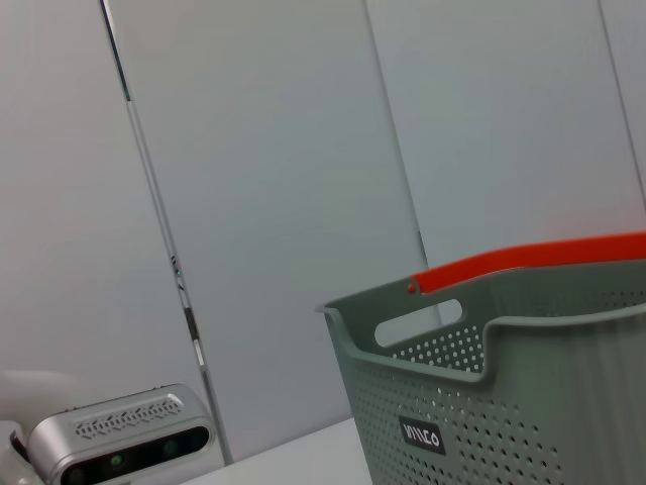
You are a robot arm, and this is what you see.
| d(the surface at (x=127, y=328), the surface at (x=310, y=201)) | 293 millimeters |
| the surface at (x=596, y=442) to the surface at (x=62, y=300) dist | 640 millimeters |
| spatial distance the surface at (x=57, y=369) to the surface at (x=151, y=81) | 378 millimeters |
